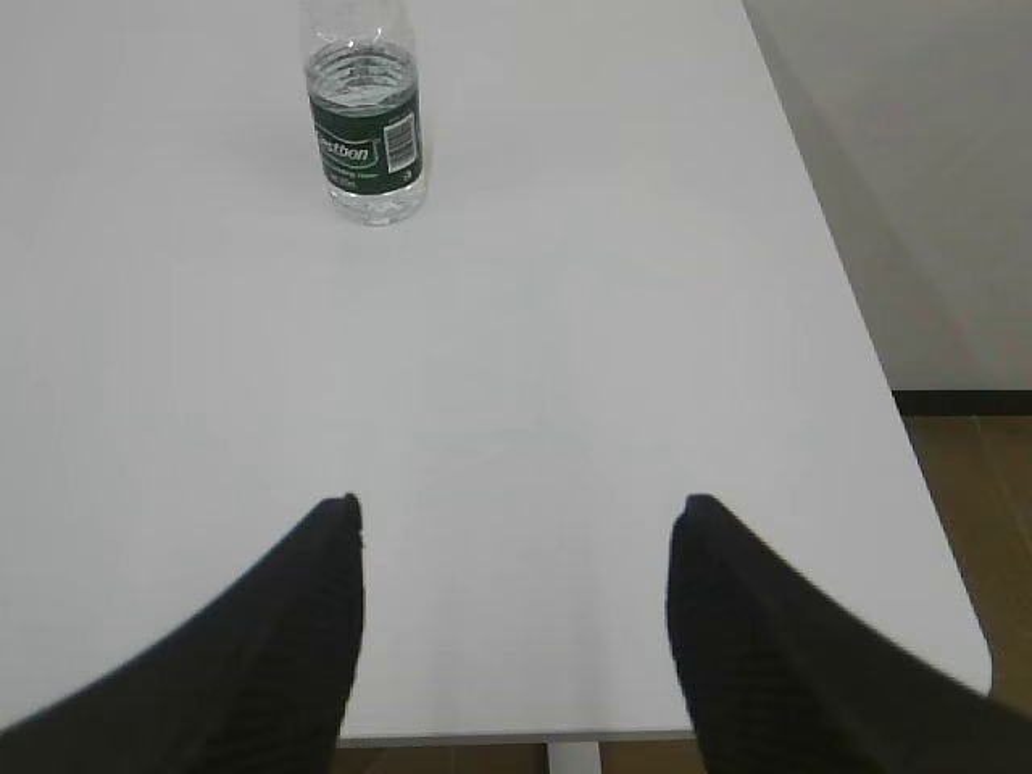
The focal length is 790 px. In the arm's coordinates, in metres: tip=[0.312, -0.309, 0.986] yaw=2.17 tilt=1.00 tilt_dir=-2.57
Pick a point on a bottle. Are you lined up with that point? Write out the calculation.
Bottle: pixel (366, 118)
Where the gripper would land if it went straight down: (487, 730)
Error right in the picture ≈ -0.060 m
Error up in the picture ≈ 0.271 m
Picture right, in the arm's axes = (cos(yaw), sin(yaw)) = (cos(2.17), sin(2.17)) = (-0.564, 0.826)
Picture up, in the arm's axes = (-sin(yaw), cos(yaw)) = (-0.826, -0.564)
Move = error right × picture right + error up × picture up = -0.060 × (-0.564, 0.826) + 0.271 × (-0.826, -0.564) = (-0.190, -0.202) m
Goal = tip + move = (0.312, -0.309) + (-0.190, -0.202) = (0.122, -0.511) m
Length of the move = √((-0.190)² + (-0.202)²) = 0.277 m
Lined up (within 0.02 m)? 0.277 ≥ 0.02, so no
